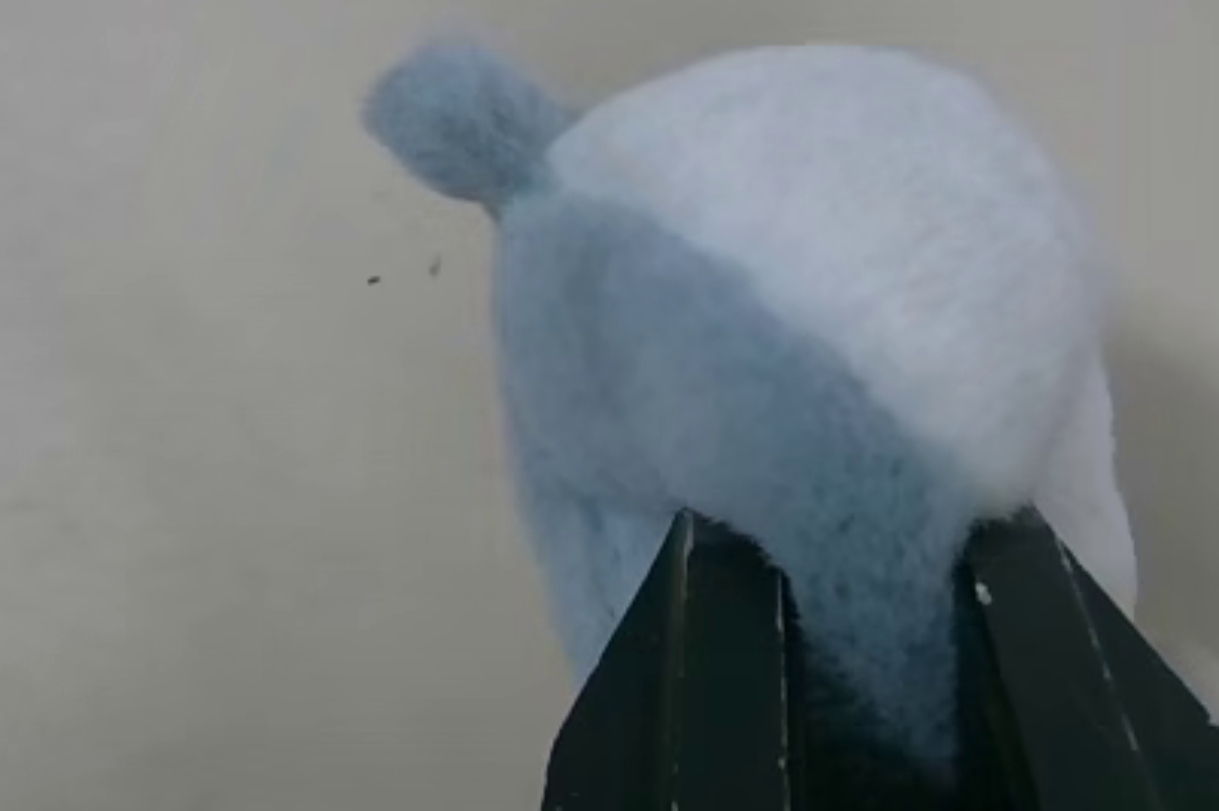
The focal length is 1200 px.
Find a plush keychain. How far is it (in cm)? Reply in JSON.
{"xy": [801, 296], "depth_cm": 7.7}
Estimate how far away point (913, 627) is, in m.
0.072
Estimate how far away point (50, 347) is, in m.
0.185
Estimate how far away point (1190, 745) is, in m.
0.064
